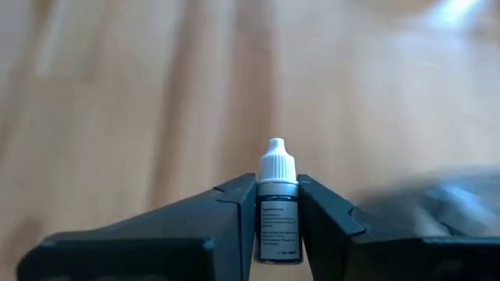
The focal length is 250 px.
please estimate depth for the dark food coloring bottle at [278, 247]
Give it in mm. 81 mm.
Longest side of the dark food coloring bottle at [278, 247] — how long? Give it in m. 0.050 m.
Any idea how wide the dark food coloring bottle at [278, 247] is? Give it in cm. 1.4 cm.
